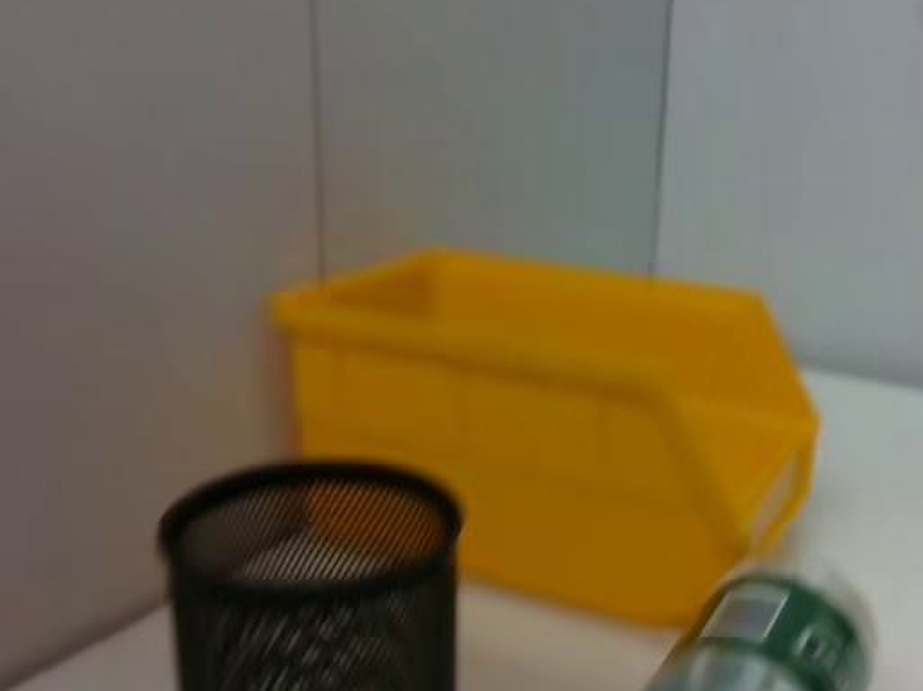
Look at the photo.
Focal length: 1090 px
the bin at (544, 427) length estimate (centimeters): 24.3
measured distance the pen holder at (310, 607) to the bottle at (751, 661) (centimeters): 13.4
